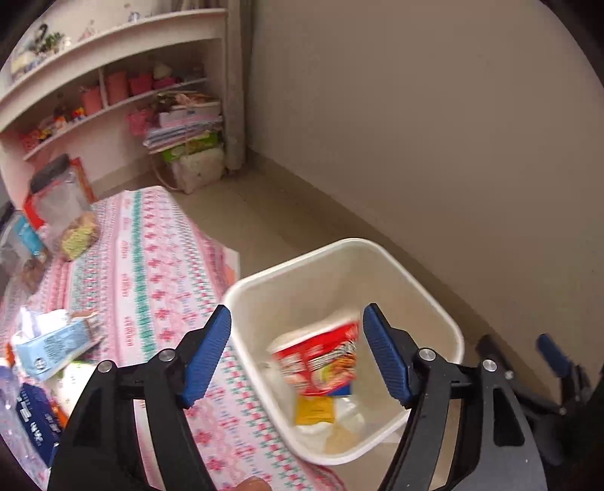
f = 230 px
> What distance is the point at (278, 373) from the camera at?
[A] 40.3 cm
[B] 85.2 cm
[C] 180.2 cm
[A] 40.3 cm
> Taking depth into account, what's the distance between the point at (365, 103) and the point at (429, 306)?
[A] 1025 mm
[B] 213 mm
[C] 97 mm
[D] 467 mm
[D] 467 mm
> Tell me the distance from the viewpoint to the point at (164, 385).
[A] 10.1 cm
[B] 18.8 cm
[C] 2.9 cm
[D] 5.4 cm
[D] 5.4 cm
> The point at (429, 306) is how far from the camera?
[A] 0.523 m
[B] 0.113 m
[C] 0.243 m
[C] 0.243 m
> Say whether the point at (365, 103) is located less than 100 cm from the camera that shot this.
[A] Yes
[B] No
[A] Yes
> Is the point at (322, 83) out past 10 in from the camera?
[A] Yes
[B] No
[A] Yes
